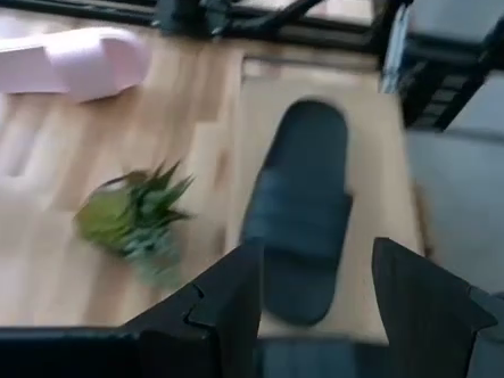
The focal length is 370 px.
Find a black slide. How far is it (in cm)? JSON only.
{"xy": [300, 212], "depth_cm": 33.0}
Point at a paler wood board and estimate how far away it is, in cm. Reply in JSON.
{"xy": [380, 212], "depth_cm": 40.2}
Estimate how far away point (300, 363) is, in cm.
27.1
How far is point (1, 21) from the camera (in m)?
0.643
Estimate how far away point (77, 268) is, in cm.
46.9
